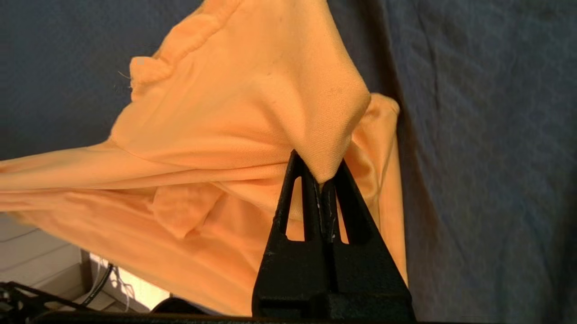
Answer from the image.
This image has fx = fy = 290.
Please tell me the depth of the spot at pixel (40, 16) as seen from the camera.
27.5 cm
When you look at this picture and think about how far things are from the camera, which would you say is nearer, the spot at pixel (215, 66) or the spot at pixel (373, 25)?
the spot at pixel (373, 25)
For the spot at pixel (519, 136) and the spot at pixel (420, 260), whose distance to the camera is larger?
the spot at pixel (420, 260)
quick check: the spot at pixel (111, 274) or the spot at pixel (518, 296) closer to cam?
the spot at pixel (518, 296)
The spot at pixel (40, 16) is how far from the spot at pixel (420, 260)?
38.4 cm
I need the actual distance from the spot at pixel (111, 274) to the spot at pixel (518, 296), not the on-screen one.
173.1 cm
